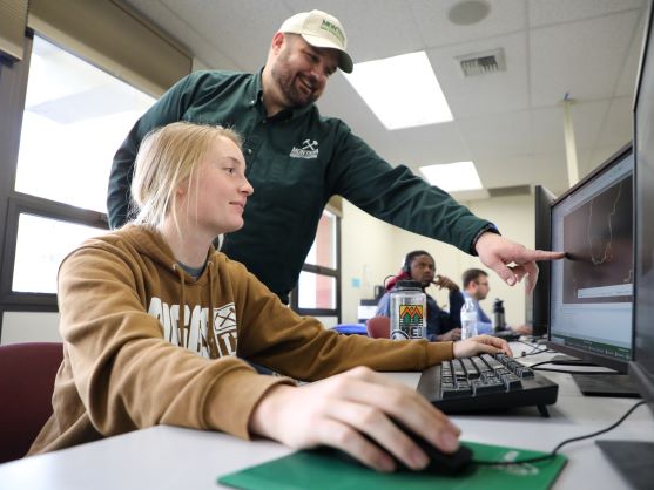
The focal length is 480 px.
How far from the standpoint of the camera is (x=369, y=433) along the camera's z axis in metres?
0.35

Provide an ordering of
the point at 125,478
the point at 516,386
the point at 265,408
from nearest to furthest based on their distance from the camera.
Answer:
the point at 125,478, the point at 265,408, the point at 516,386

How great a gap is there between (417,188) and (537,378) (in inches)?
29.9

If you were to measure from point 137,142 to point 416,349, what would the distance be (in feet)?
3.36

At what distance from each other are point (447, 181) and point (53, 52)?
417 centimetres

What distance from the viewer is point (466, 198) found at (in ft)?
20.6

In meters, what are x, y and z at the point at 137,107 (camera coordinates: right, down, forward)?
(-1.10, -0.80, 2.85)

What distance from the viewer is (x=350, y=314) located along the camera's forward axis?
552 cm

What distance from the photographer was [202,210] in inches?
38.3

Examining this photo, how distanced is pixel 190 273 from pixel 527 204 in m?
6.06

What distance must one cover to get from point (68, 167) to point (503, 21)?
2.37 m

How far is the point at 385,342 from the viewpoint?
38.2 inches

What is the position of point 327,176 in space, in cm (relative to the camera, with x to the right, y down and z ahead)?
(0, -21, 147)

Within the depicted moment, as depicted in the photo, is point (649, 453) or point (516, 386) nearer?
point (649, 453)

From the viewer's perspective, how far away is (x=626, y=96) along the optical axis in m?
3.37

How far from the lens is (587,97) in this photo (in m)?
3.41

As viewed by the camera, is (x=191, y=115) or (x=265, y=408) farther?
(x=191, y=115)

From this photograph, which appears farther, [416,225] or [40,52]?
[40,52]

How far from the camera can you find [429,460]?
0.34 meters

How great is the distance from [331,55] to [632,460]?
4.51 ft

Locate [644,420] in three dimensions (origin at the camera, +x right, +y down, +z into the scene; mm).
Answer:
(356, 197, 534)

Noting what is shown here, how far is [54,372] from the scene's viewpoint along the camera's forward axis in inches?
36.5

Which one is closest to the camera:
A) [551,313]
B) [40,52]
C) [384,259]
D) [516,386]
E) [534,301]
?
[516,386]
